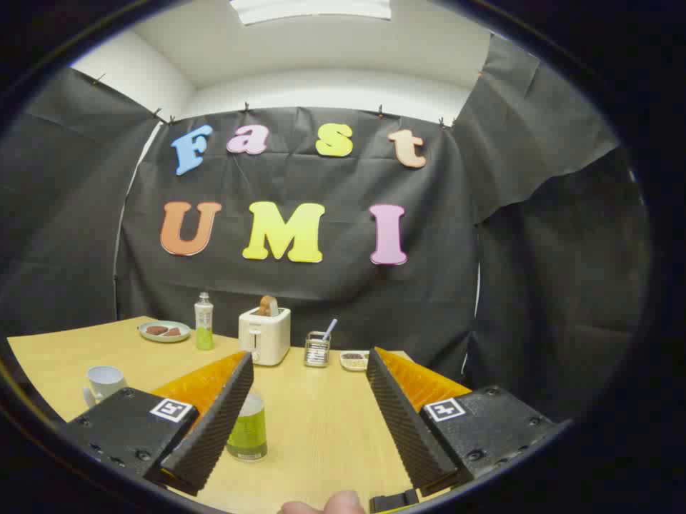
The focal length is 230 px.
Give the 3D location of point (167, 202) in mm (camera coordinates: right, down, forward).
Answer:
(-848, -321, 858)

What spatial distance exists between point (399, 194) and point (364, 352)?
74.4 centimetres

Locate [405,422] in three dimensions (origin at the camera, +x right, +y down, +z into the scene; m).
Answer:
(0.029, 0.078, 0.068)

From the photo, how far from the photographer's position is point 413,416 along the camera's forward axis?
66mm

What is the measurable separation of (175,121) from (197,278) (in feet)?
4.15

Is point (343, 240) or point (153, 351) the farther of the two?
point (343, 240)

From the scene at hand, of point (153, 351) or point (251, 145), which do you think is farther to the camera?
point (251, 145)

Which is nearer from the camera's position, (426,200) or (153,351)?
(153,351)

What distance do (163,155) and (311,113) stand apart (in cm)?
90.4

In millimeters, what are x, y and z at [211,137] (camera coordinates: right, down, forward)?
(-701, -780, 953)

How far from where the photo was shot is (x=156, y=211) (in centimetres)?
83.7

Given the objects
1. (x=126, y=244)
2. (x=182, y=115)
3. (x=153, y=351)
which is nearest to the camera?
(x=153, y=351)

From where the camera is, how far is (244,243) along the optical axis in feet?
2.90

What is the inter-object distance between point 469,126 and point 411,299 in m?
1.04

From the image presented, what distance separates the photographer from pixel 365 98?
3.584ft

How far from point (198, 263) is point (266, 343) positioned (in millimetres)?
541

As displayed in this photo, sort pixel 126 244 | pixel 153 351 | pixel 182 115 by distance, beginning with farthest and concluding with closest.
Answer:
pixel 182 115 > pixel 126 244 > pixel 153 351

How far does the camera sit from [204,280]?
0.83m

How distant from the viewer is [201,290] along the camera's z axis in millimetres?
819

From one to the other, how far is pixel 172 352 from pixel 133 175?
1.16 meters

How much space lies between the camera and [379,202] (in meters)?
0.96

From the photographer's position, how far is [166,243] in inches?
32.47

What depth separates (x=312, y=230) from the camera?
3.015 ft
